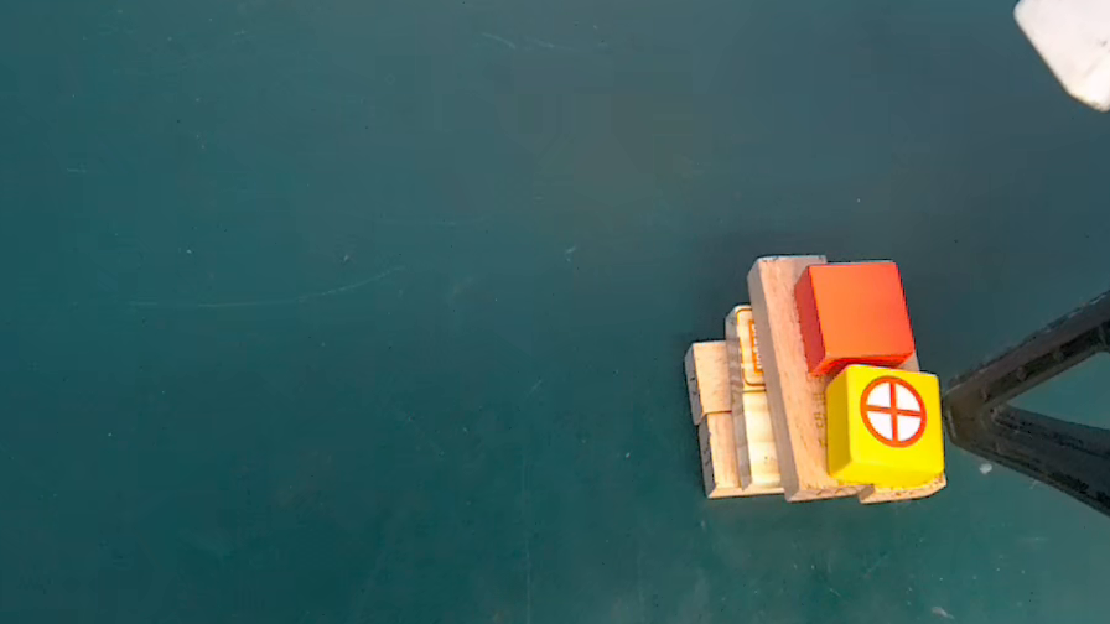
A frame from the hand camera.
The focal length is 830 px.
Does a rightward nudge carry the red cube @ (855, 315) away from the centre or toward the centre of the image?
away from the centre
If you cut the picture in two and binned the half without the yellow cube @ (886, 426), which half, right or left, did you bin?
left
